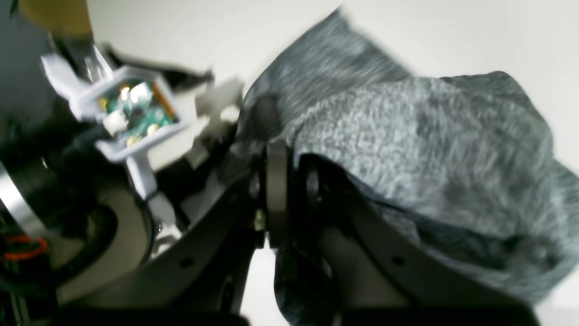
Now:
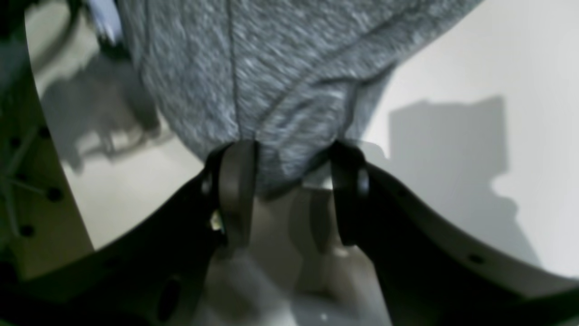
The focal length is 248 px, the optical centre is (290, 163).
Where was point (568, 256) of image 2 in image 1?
out of view
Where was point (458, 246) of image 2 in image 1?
on the gripper
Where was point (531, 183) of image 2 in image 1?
out of view
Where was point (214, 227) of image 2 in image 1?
on the gripper
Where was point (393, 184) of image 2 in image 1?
on the gripper
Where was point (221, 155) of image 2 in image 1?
on the gripper
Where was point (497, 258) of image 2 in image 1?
on the gripper
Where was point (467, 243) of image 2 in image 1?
on the gripper
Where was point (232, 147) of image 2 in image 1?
on the gripper
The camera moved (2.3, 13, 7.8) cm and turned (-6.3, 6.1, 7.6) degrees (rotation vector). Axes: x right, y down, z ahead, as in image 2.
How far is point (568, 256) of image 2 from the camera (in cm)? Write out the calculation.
Match in image 1: out of view, so can't triangulate
Depth ≈ 9.2 cm
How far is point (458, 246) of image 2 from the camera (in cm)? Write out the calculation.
Match in image 1: it moves with the camera, so can't triangulate
Depth ≈ 5.4 cm
